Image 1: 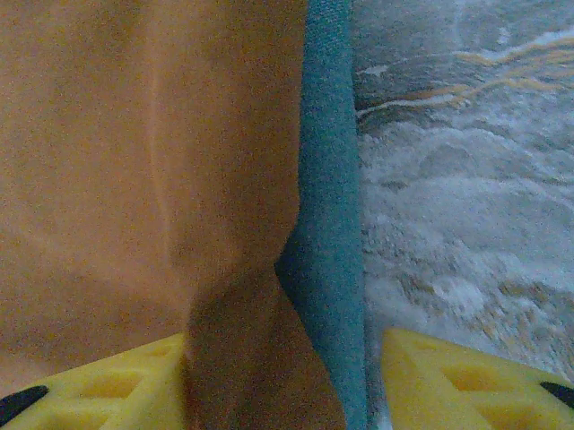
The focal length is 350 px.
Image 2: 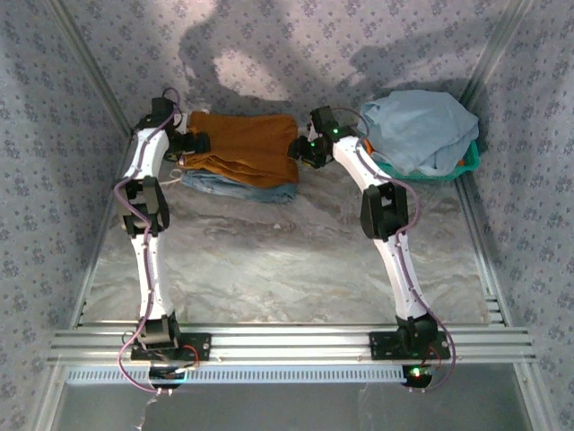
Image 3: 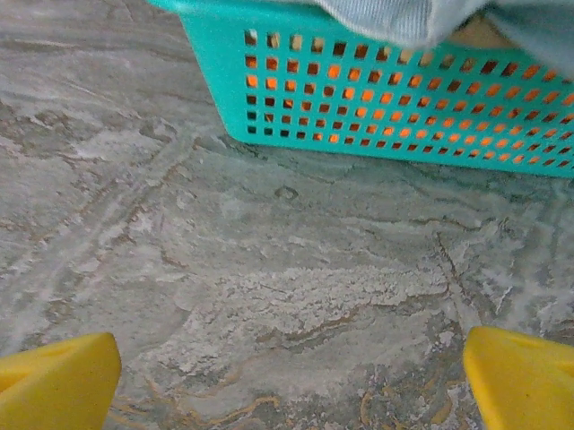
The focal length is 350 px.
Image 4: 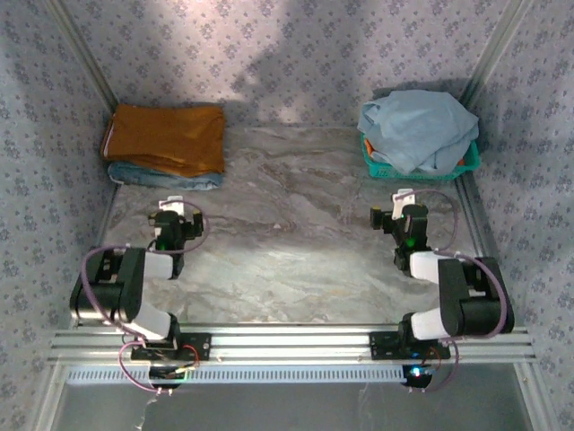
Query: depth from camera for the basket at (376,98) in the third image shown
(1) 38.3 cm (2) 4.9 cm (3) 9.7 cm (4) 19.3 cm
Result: (4)
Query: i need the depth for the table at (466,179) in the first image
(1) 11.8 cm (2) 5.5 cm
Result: (1)
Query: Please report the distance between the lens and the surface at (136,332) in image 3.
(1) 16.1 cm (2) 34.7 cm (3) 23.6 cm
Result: (1)
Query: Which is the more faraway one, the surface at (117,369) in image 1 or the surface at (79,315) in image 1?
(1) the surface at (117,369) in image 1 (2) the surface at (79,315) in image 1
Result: (2)
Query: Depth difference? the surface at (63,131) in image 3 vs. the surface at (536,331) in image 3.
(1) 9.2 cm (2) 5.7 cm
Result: (2)
